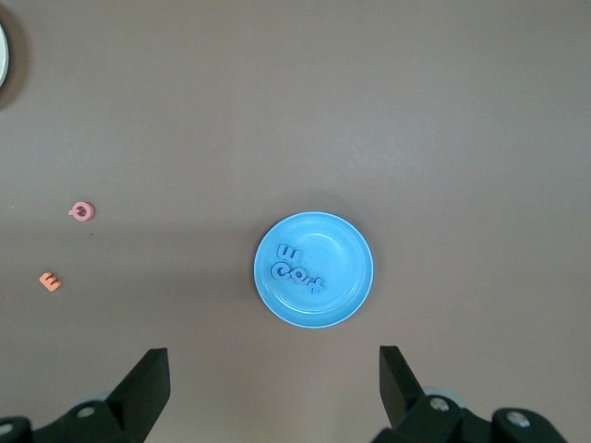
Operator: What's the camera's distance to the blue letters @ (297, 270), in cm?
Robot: Somewhere near 61.4 cm.
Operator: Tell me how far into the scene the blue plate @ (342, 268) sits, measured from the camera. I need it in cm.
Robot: Somewhere near 61.2 cm.
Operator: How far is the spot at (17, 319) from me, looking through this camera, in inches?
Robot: 25.2 in, roughly.
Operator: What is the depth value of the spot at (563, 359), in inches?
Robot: About 24.6 in.
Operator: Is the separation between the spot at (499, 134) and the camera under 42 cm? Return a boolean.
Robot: false
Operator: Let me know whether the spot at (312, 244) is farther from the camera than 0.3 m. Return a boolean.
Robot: true
